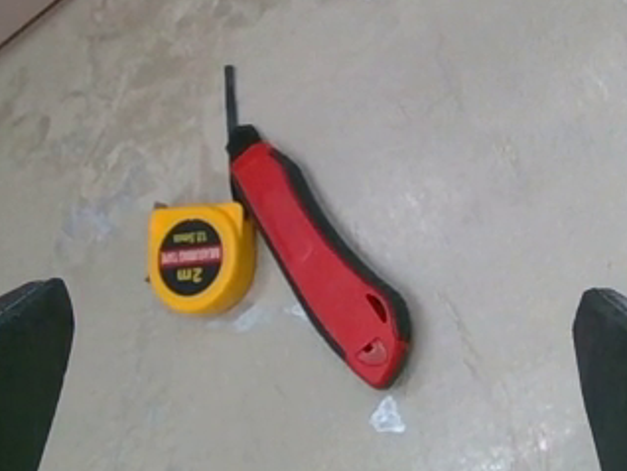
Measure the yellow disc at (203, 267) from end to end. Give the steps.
Real span ≈ 5.7 cm
Edges: (203, 205), (203, 316)
Span in pixels = 316 − 205 = 111 px
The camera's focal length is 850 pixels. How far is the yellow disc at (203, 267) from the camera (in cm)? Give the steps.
Distance = focal length × real span ÷ span in pixels = 850 × 5.7 ÷ 111 = 43.6 cm
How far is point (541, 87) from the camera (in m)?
0.407
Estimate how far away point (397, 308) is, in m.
0.398
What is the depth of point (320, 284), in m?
0.408
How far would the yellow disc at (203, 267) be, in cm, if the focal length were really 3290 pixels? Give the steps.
Distance = focal length × real span ÷ span in pixels = 3290 × 5.7 ÷ 111 = 168.9 cm
